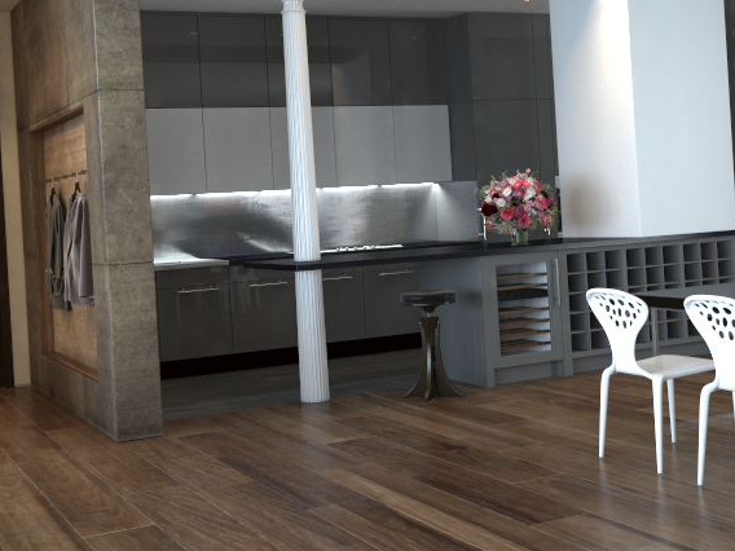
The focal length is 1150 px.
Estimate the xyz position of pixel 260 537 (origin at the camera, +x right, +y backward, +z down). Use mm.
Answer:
(-417, -4603, 1025)

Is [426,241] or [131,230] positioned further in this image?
[426,241]

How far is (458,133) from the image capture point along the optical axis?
34.6ft

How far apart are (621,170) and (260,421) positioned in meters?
3.32

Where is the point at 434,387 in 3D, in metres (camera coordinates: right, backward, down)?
(0.44, -7.55, 0.73)

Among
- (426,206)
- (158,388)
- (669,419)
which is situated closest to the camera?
(669,419)

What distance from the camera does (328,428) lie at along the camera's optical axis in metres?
6.74

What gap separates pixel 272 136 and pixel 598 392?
395cm

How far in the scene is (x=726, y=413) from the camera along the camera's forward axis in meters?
6.44

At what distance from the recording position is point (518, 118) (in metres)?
10.5

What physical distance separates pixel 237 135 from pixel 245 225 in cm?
88

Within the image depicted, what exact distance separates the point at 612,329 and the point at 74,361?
13.9 feet

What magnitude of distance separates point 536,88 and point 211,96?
3.04 m

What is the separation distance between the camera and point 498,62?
1039cm

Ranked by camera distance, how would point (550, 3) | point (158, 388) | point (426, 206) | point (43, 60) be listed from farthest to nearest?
1. point (426, 206)
2. point (550, 3)
3. point (43, 60)
4. point (158, 388)

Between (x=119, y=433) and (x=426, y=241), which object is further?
(x=426, y=241)

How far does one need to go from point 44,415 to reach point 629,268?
13.8 ft

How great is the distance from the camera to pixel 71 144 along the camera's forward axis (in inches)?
309

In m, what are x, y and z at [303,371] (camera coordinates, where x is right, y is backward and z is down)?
(-0.42, -7.71, 0.64)

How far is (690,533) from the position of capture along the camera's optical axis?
427 cm

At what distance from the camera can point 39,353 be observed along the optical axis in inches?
351

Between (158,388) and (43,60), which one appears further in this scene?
(43,60)

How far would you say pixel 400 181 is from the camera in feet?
34.3
